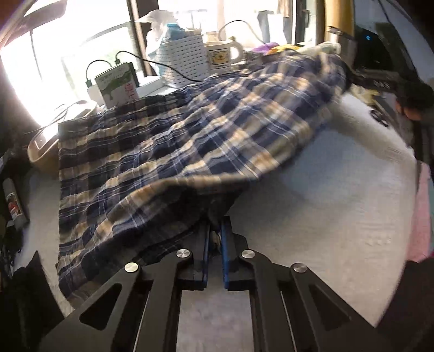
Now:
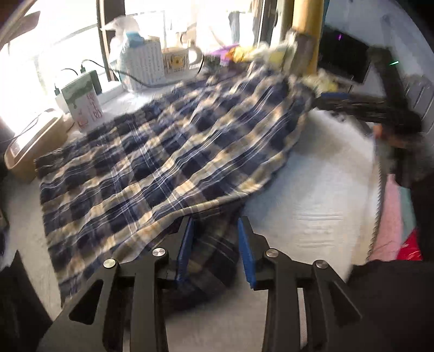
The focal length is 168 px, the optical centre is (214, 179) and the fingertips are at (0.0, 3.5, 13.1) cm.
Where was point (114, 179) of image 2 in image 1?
[135, 156]
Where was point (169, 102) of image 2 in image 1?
[201, 90]
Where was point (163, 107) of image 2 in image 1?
[195, 95]
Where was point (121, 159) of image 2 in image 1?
[146, 139]
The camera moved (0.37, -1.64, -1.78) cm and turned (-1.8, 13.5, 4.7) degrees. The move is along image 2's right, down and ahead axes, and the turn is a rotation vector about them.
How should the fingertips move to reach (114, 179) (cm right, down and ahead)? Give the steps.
Same point in image 1: (135, 156)
Lens distortion: too large to triangulate
Estimated depth ~ 16.2 cm
Right of the camera ~ -11.1 cm
Down from the camera ~ 0.0 cm
Offset = (right, down, depth) - fingertips = (-11.1, 0.0, 16.2) - (0.0, 3.5, 13.1) = (-11.1, -3.5, 3.1) cm
Between the fingers? no
